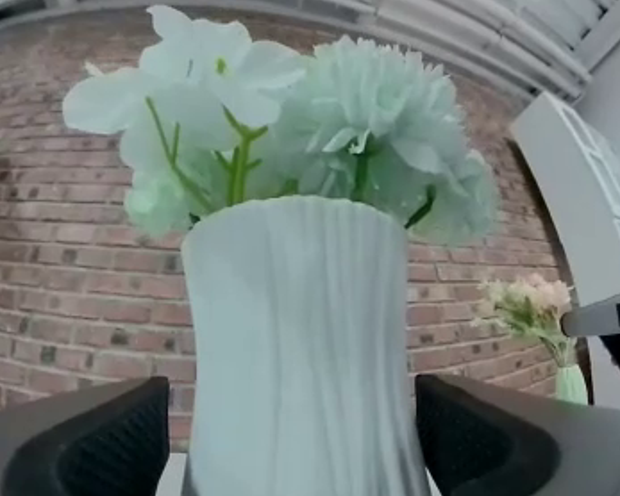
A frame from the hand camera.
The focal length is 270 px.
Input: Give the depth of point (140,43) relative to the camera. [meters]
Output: 0.847 m
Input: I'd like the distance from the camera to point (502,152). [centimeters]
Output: 116.1 cm
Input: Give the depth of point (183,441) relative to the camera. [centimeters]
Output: 43.6 cm
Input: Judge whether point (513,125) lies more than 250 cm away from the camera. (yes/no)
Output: No
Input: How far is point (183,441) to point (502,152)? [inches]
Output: 65.4 in
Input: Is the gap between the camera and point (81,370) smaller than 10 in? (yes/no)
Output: No
